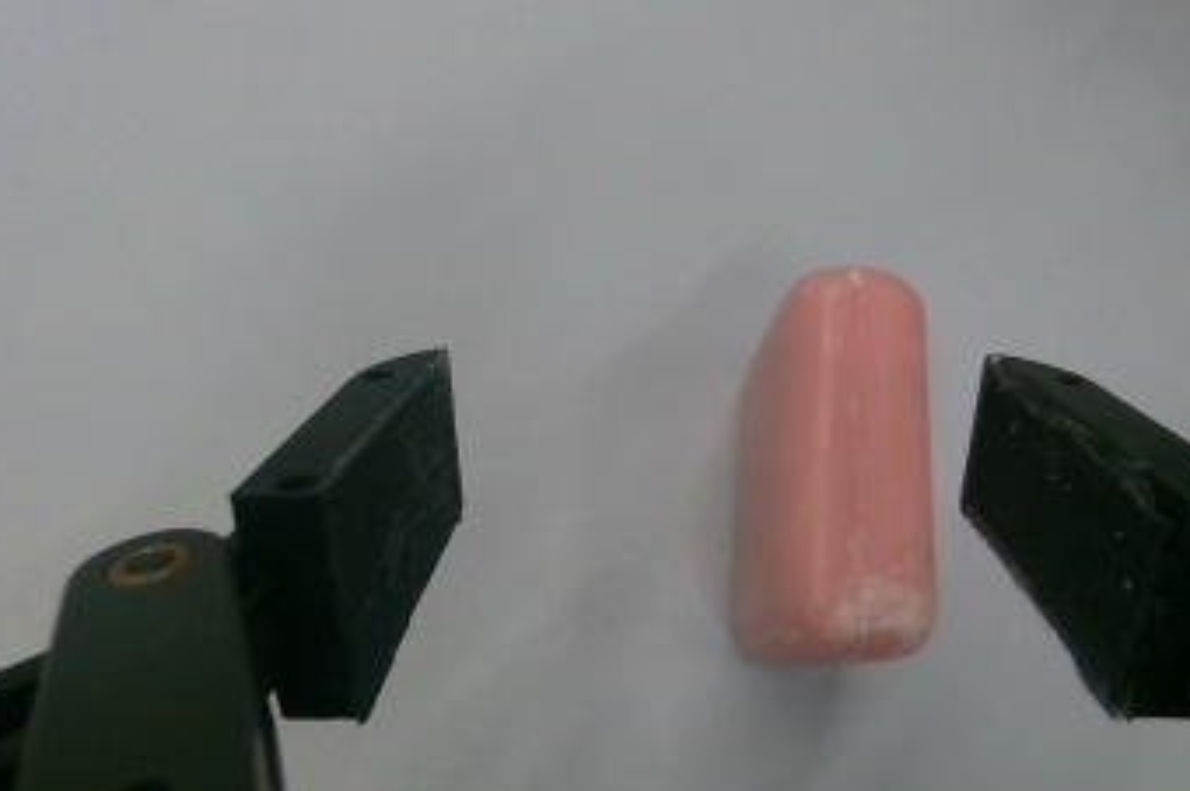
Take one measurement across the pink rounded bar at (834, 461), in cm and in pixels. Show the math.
Physical size ≈ 7.7 cm
Edge pixels: (834, 267), (834, 663)
Size in pixels = 663 - 267 = 396 px
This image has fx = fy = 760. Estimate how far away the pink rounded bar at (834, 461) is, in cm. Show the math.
Depth = focal length * physical size / size in pixels = 760 * 7.7 / 396 = 14.8 cm
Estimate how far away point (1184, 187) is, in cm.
23.9
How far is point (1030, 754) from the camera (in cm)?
17.6
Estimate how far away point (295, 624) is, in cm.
7.6
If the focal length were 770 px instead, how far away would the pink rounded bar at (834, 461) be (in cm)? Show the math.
Depth = focal length * physical size / size in pixels = 770 * 7.7 / 396 = 15.0 cm
